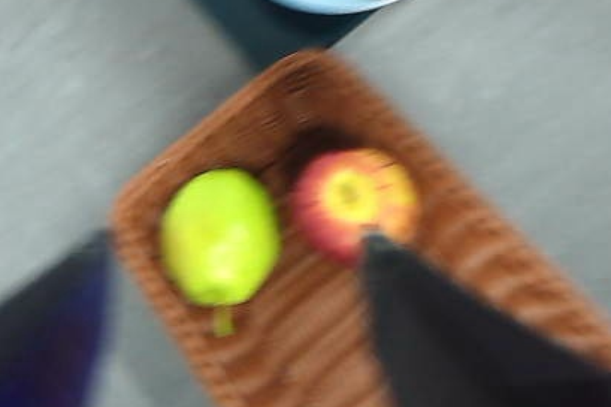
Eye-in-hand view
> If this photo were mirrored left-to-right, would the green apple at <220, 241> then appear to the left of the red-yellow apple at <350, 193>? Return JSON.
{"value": "no"}
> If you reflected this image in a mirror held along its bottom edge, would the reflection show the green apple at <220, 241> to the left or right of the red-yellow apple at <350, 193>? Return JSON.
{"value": "left"}
